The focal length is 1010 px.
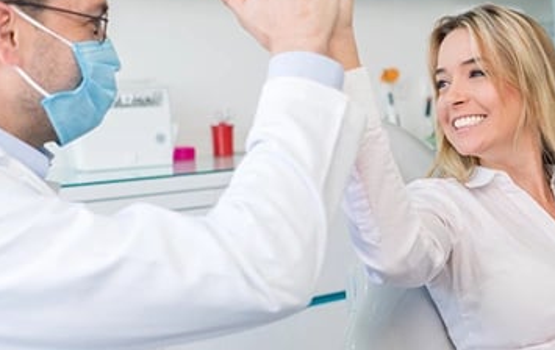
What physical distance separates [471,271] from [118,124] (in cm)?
137

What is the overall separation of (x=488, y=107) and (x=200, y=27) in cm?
167

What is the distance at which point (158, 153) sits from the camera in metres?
2.66

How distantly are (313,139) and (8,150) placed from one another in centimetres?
36

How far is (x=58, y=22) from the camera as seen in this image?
112 centimetres

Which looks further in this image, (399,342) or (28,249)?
(399,342)

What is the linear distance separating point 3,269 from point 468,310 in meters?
0.74

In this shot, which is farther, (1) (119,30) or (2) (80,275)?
(1) (119,30)

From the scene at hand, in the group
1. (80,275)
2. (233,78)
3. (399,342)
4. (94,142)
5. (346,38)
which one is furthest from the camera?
(233,78)

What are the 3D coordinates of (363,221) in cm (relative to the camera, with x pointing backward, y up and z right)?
(-128, -6, 11)

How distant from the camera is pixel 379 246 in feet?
4.19

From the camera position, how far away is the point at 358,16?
349 cm

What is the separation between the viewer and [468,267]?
56.1 inches

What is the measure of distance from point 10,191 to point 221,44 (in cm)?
226

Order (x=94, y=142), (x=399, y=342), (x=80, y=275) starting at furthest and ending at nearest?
(x=94, y=142) → (x=399, y=342) → (x=80, y=275)

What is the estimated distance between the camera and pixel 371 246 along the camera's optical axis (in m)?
1.28

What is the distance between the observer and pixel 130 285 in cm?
90

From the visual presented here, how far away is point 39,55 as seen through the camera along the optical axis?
111cm

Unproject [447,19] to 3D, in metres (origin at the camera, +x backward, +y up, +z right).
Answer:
(-1.65, 0.25, 0.28)

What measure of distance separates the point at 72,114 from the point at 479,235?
626 mm

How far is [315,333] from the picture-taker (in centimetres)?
278

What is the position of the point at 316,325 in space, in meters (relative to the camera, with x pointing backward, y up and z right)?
(-2.78, -0.42, 0.11)

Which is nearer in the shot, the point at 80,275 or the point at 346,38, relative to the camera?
the point at 80,275
